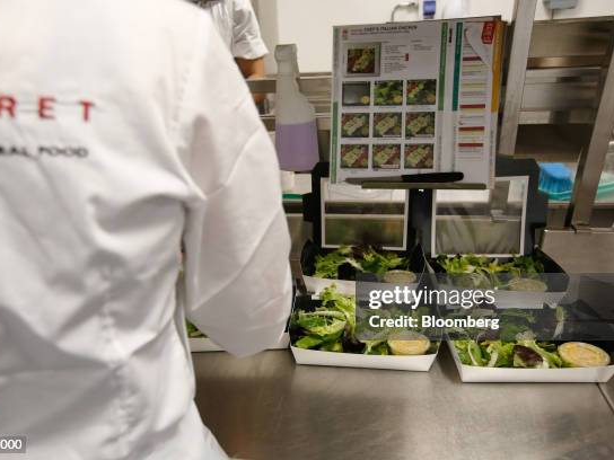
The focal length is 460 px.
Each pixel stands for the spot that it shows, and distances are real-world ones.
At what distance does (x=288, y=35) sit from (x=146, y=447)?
338cm

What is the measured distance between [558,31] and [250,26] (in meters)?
1.49

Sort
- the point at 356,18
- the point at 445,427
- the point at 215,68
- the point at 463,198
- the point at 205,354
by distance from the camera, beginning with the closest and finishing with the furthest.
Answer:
1. the point at 215,68
2. the point at 445,427
3. the point at 205,354
4. the point at 463,198
5. the point at 356,18

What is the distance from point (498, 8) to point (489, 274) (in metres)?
2.90

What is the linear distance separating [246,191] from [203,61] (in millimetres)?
149

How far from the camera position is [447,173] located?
3.39 ft

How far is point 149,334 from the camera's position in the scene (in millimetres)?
536

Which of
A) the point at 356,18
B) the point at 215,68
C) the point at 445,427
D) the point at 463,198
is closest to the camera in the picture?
the point at 215,68

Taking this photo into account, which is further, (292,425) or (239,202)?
(292,425)

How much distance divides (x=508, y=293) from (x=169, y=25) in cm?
84

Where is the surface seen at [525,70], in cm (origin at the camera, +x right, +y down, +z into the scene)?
(49, -36, 106)

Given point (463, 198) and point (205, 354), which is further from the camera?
point (463, 198)

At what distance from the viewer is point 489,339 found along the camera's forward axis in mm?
943

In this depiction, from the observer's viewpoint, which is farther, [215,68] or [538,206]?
[538,206]

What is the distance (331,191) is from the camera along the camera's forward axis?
3.78 ft

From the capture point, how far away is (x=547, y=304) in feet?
3.22

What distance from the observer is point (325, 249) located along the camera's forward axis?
3.98 ft

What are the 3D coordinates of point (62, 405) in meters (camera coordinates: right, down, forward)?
(-0.28, 0.20, 0.52)

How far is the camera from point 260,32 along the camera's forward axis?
7.43 feet

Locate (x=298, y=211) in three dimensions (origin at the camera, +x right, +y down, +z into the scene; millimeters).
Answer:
(-25, -53, 1314)

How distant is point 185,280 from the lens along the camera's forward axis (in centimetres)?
61

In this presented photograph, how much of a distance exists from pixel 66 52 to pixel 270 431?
678 millimetres

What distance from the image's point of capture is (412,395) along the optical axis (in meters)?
0.88
